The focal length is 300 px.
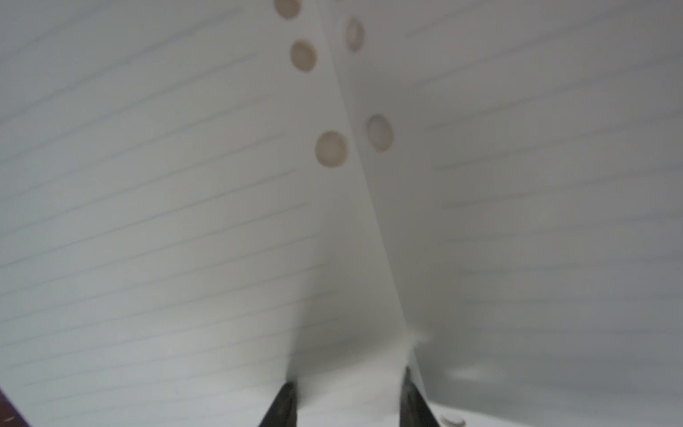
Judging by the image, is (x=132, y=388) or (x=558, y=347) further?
(x=132, y=388)

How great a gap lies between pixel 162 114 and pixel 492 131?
0.073m

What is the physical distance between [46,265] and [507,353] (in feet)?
0.442

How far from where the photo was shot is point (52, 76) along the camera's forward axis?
0.236 feet

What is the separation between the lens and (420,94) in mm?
64

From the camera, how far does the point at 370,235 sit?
0.078 metres

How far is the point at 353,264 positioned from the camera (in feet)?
0.263

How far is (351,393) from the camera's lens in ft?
0.306

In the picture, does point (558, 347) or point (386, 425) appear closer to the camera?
point (558, 347)

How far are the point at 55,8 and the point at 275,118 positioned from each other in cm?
5.1

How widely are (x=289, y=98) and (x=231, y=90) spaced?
13mm

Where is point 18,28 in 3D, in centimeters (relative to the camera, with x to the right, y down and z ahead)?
(-7.2, -3.8, 6.9)

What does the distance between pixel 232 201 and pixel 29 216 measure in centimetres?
6.0

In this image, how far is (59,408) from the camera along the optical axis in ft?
0.360

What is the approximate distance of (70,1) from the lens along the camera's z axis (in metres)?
0.066

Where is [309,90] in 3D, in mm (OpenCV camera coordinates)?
(-7, -25, 68)

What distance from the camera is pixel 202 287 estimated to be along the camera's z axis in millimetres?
86

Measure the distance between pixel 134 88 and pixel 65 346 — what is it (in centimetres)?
8.6

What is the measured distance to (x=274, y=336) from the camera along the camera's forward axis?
0.089m

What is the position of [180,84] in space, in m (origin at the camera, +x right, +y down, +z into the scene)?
(-0.036, -0.027, 0.069)
